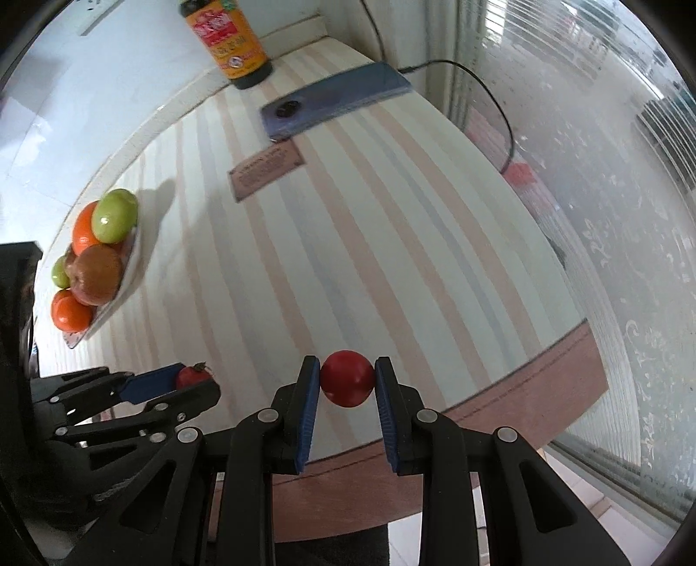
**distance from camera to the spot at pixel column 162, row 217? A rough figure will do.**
25 cm

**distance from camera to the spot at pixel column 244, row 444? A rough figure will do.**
6 cm

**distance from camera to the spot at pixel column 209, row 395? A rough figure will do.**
14 cm

